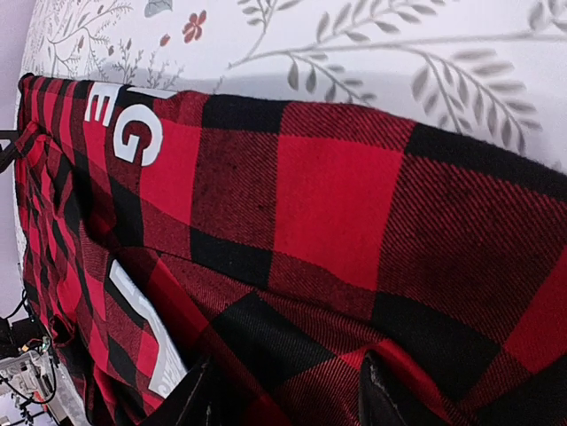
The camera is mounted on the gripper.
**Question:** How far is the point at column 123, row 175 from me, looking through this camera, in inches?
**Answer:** about 5.5 inches

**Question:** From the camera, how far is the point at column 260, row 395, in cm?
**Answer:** about 10.3 centimeters

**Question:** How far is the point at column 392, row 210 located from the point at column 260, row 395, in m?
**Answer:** about 0.086 meters

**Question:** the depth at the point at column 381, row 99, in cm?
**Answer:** about 8.3 centimeters

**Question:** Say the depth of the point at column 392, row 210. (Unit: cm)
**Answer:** about 7.5 centimeters

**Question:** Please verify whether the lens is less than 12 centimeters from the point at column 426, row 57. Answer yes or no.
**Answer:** yes

